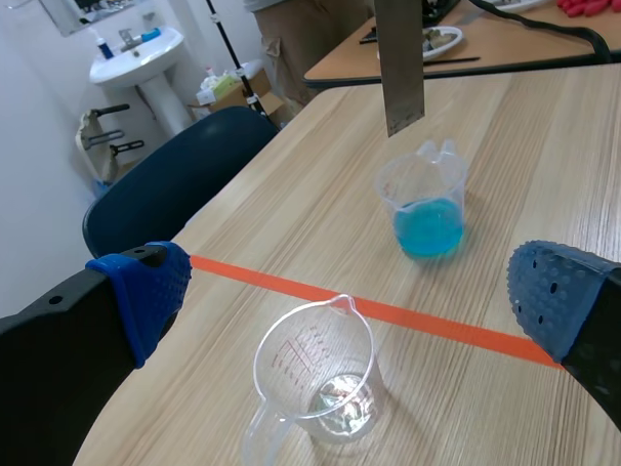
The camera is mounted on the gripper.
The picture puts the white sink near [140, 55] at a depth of 234.3 cm.
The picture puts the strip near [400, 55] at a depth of 31.7 cm.
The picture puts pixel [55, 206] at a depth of 164.1 cm.
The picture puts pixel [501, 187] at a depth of 48.7 cm.
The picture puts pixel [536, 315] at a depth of 9.7 cm.
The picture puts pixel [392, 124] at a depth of 35.2 cm.
